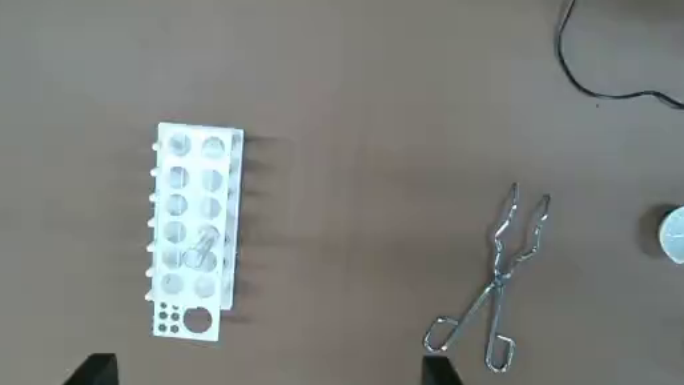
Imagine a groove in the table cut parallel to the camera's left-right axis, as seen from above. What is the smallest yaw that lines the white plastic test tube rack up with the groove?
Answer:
84°
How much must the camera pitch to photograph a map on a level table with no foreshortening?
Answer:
9°
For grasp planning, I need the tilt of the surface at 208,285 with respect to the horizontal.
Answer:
2°
